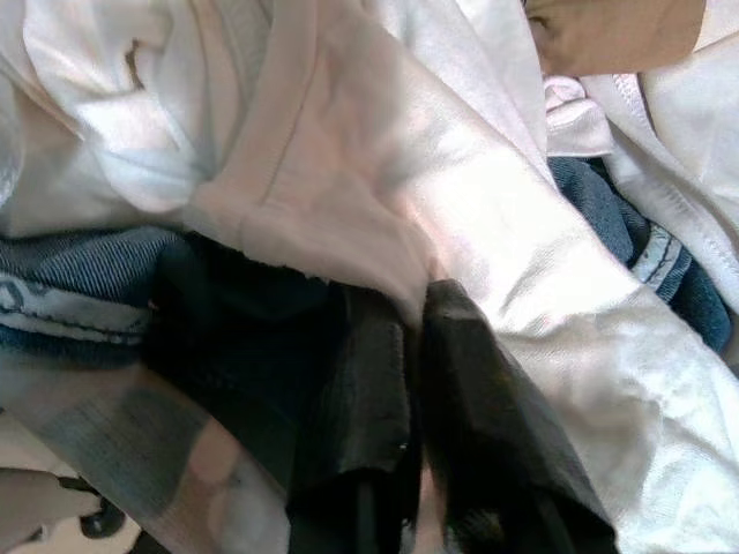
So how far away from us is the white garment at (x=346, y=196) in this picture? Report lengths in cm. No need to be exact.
Maybe 9 cm.
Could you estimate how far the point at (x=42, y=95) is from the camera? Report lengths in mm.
I'd say 105 mm.
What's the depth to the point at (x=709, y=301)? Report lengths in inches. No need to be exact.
Around 6 in.
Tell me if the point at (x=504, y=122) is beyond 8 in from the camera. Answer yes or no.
No.
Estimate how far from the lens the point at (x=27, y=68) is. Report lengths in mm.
104 mm.
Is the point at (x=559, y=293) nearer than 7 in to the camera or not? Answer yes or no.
Yes.
